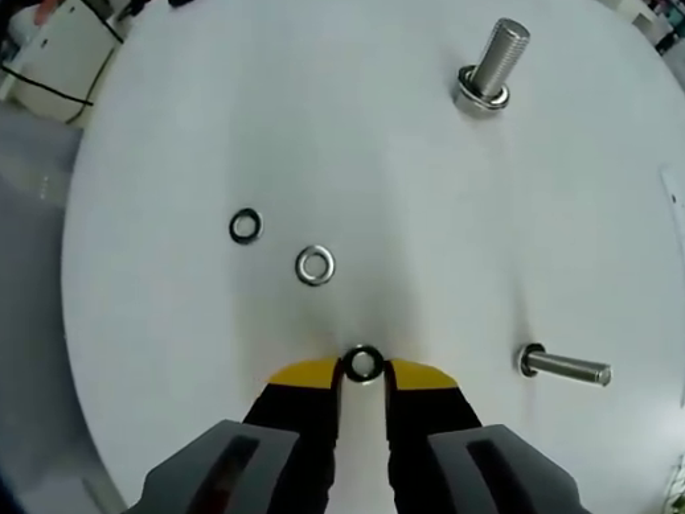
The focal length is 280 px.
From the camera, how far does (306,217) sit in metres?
0.138

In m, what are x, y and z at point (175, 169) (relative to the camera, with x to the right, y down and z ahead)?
(-0.104, -0.052, 0.146)

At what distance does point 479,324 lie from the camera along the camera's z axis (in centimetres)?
12.5

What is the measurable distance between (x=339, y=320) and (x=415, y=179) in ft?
0.267

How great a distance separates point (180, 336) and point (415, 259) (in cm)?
12.9

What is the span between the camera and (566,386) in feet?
0.377

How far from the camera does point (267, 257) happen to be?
13.5cm

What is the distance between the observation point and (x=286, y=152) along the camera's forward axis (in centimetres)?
14.4

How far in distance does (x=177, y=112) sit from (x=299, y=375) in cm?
18.6

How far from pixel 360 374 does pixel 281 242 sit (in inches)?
2.91

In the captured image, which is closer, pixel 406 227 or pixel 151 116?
pixel 406 227

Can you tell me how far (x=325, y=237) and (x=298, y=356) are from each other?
0.193 feet

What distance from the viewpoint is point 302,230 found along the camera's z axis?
0.137 m

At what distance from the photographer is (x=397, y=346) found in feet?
0.412

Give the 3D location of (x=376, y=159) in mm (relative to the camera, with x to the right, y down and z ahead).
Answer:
(18, -52, 142)

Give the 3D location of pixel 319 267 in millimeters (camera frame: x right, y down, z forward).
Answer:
(-11, 5, 133)

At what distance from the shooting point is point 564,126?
0.473 ft

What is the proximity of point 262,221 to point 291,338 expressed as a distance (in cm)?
6.0

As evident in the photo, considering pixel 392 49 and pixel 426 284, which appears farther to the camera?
pixel 392 49

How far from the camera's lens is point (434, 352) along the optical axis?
0.124m

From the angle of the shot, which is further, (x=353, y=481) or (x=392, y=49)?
(x=392, y=49)
